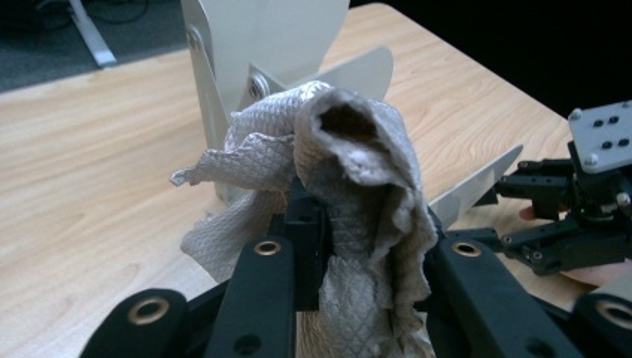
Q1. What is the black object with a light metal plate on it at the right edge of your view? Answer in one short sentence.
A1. It looks like part of another robotic gripper or arm.

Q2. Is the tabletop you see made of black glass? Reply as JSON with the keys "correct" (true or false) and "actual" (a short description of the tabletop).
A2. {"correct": false, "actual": "light wood-grain tabletop"}

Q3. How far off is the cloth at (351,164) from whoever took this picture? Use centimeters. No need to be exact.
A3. 7 cm

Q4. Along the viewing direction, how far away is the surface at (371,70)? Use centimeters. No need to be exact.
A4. 18 cm

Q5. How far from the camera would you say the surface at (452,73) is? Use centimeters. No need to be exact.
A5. 46 cm

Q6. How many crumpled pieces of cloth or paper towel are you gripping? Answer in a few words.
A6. Just one.

